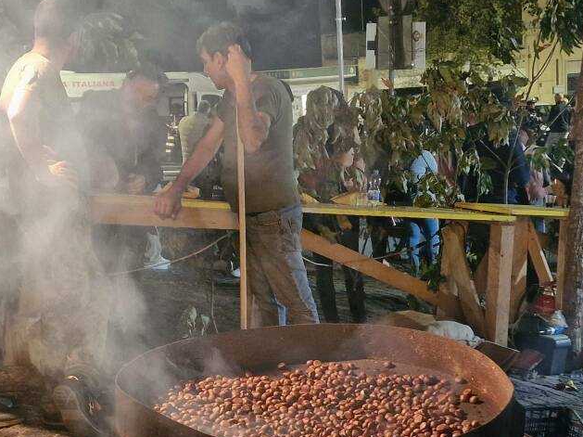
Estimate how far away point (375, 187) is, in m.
7.918
